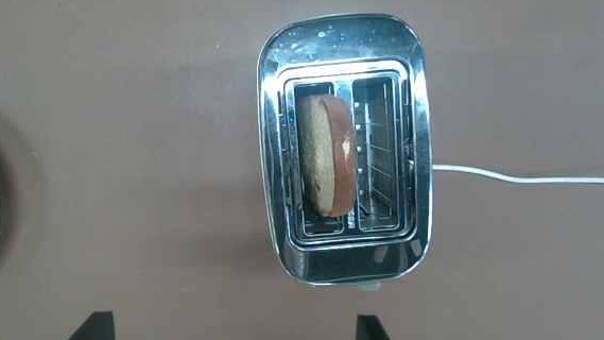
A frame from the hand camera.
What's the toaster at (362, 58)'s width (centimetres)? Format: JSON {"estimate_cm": 15.2}
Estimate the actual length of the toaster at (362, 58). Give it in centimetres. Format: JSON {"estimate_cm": 24.5}
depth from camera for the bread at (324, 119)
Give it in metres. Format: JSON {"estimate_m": 0.335}
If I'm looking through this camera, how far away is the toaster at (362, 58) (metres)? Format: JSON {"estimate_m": 0.358}
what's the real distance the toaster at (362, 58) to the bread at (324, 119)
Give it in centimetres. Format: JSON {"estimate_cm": 7.1}
